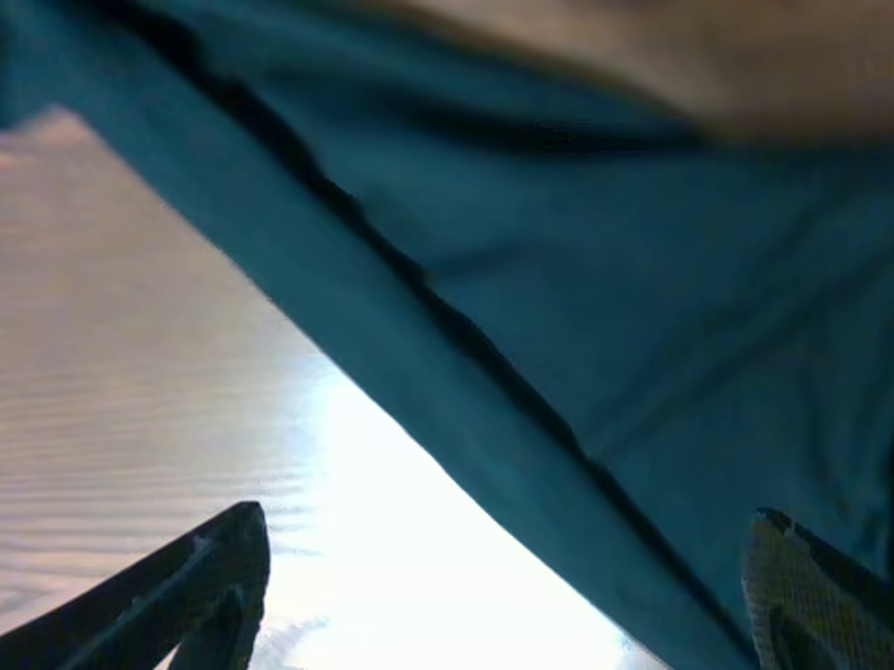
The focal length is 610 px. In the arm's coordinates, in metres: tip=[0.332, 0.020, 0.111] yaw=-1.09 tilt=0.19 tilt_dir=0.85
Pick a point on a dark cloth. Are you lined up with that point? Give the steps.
Dark cloth: pixel (684, 332)
Spot straight below the gripper: (532, 347)
Offset right in the picture ≈ 0.052 m
Offset up in the picture ≈ 0.007 m
Picture right, in the arm's axes = (cos(yaw), sin(yaw)) = (cos(-1.09), sin(-1.09)) = (0.462, -0.887)
Picture up, in the arm's axes = (-sin(yaw), cos(yaw)) = (0.887, 0.462)
Move = offset right * picture right + offset up * picture up = 0.052 * (0.462, -0.887) + 0.007 * (0.887, 0.462) = (0.030, -0.043) m
New position = tip + move = (0.332, 0.020) + (0.030, -0.043) = (0.362, -0.023) m
Length of the move = sqrt(0.030^2 + (-0.043)^2) = 0.052 m
Lined up (within 0.02 m)? 0.052 >= 0.02, so no
